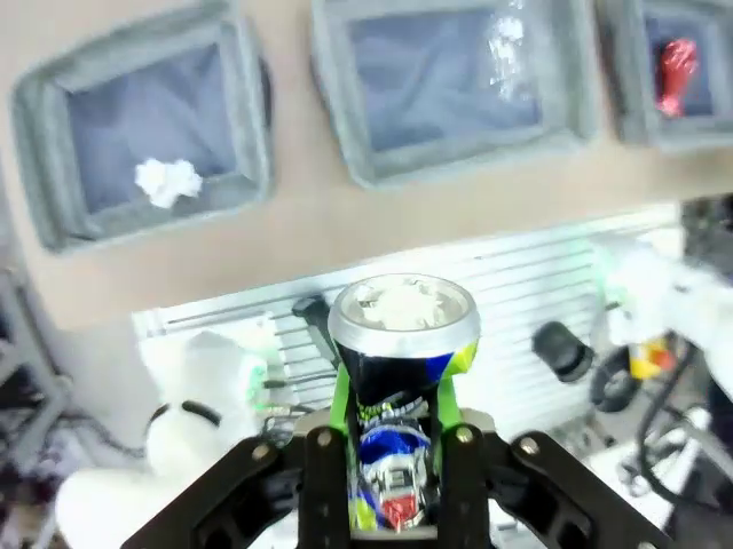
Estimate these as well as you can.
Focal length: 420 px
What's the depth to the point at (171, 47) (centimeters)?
37.4 cm
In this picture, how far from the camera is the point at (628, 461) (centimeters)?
75.8 cm
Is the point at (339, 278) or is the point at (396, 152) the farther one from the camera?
the point at (339, 278)
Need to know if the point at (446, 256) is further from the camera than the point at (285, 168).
yes
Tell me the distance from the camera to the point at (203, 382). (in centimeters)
55.5 cm
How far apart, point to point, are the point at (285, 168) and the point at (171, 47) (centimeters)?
19.9 cm
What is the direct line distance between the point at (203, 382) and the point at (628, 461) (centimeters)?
89.3 cm
